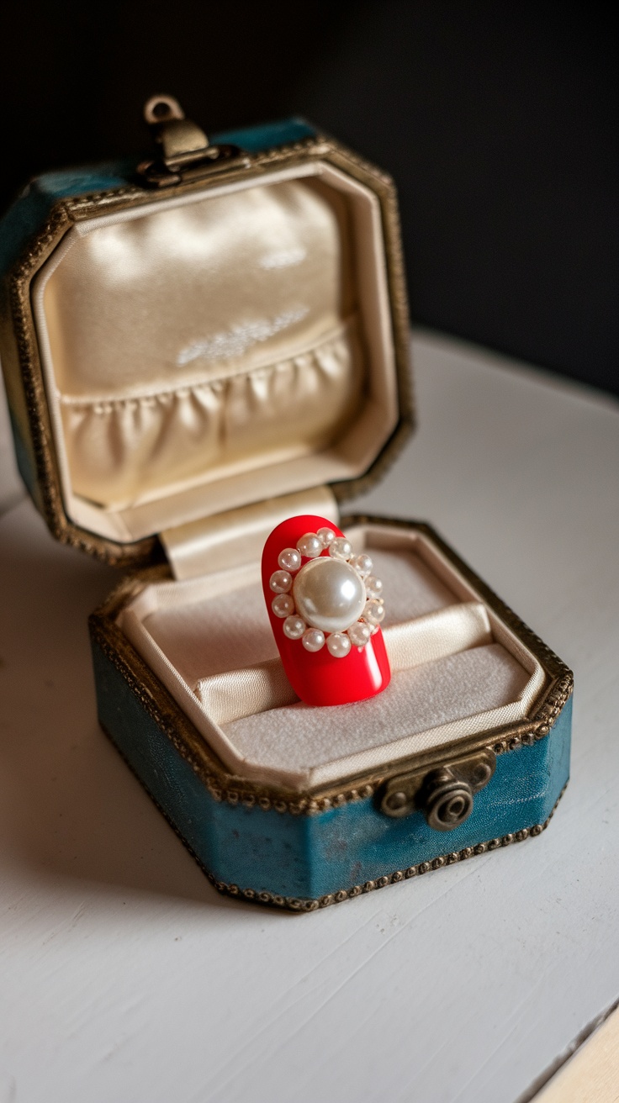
Q1. need width of the red press-on nail seen at x=318, y=663
A1. 1.2 cm.

Q2. What's the camera's distance to the red press-on nail seen at x=318, y=663?
A2. 23.2 cm.

Q3. What's your best estimate of how long the red press-on nail seen at x=318, y=663 is?
A3. 2.3 cm.

